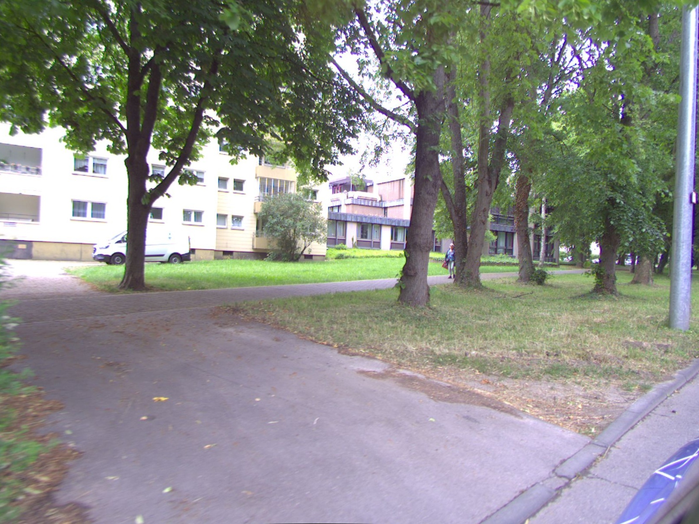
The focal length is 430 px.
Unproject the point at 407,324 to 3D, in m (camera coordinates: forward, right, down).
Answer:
(7.66, 1.01, 1.05)

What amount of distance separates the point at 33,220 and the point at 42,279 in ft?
48.3

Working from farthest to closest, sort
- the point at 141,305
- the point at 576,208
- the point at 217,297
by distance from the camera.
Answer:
the point at 576,208, the point at 217,297, the point at 141,305

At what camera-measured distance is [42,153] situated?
76.9ft

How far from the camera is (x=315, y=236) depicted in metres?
30.8

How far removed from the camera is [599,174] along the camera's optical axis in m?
14.1

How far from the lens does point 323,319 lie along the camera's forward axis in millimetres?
8058

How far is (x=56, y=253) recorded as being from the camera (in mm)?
24056

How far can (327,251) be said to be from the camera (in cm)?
3867

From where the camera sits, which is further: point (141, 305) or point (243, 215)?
point (243, 215)

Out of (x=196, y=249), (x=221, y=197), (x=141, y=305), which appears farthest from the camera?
(x=221, y=197)

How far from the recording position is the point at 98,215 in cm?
2561

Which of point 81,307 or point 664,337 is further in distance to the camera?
point 81,307

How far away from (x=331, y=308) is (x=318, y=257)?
2593cm

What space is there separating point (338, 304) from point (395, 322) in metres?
2.38

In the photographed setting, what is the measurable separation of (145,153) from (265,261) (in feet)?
55.5

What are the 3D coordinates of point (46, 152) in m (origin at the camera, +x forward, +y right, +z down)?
(23.59, -17.27, -6.02)

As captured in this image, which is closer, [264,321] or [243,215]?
[264,321]

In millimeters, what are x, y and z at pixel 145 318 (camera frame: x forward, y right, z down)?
(7576, -3675, 973)

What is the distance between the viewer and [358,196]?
55.8 m

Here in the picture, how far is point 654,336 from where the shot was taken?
24.4ft

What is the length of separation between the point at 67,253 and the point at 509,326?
25.4 m

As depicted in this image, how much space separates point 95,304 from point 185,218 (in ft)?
68.3
